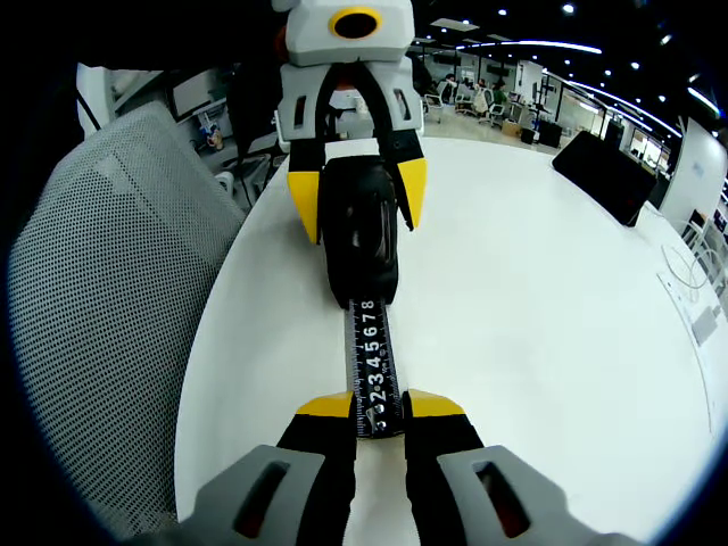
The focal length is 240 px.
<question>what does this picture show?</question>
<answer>Two grippers with yellow and black fingers handle a black tape measure over a white table, one on the case and the other at the end of the tape.</answer>
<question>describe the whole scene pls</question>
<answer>A wide-angle view looks across a white table with a curved edge, where two grippers are at a black tape measure. A grey mesh surface is on the left and a black object sits on the far right of the table. Behind it is an open office with chairs, people and bright ceiling lights.</answer>
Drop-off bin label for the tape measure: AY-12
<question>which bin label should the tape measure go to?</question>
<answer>The tape measure should go to bin AY-12.</answer>
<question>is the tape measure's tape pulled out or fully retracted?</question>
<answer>Partly pulled out</answer>
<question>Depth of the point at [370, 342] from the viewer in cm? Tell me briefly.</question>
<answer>Roughly 13.6 cm.</answer>
